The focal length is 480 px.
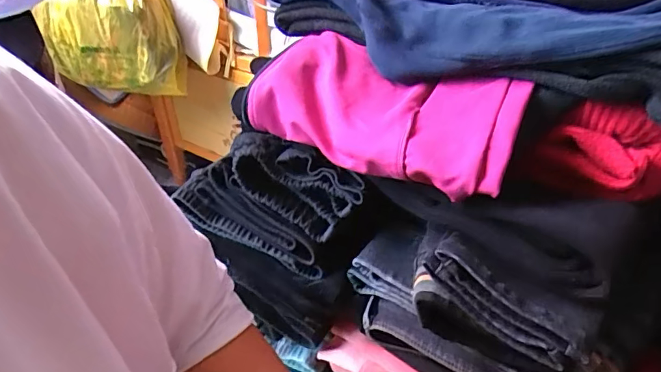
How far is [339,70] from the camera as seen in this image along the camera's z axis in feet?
1.58

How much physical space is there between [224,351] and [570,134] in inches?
13.49

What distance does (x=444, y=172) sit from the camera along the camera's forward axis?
381 millimetres

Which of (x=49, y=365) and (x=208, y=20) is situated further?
(x=208, y=20)

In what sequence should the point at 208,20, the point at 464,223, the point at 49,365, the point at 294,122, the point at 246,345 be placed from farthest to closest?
the point at 208,20 → the point at 294,122 → the point at 464,223 → the point at 246,345 → the point at 49,365

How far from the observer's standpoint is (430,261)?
1.283 feet

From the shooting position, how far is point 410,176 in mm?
402

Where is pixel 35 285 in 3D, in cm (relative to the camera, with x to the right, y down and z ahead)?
(-11.3, 3.8, 18.5)

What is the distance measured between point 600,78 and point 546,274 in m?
0.17

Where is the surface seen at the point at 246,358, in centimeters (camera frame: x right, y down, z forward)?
(-6.1, 12.5, 35.2)

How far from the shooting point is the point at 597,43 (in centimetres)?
38.8

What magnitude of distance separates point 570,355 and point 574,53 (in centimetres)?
23.8

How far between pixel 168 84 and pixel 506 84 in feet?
2.55

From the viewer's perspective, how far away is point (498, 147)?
0.39 m

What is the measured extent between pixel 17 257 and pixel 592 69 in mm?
419

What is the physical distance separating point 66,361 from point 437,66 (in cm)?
37.9

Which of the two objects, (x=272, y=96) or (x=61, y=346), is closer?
(x=61, y=346)

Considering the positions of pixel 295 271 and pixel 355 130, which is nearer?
pixel 355 130

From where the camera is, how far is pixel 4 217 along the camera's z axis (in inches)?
7.01

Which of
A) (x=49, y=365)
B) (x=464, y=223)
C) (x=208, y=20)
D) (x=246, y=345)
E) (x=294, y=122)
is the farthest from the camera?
(x=208, y=20)

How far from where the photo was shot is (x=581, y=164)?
437 millimetres

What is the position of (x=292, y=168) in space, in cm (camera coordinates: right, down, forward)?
(-3.8, -1.8, 48.1)

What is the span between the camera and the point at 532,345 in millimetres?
369
